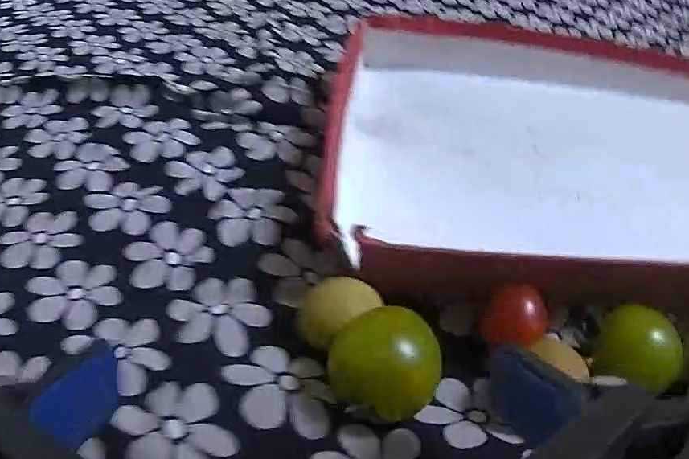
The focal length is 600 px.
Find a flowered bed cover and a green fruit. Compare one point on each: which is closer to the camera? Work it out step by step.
Flowered bed cover: at (80, 151), depth: about 28.9 cm
Green fruit: at (384, 362), depth: about 16.1 cm
Depths: 16.1 < 28.9
Closer: green fruit
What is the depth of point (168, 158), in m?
0.285
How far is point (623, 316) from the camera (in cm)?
17.9
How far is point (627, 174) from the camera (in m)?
0.281
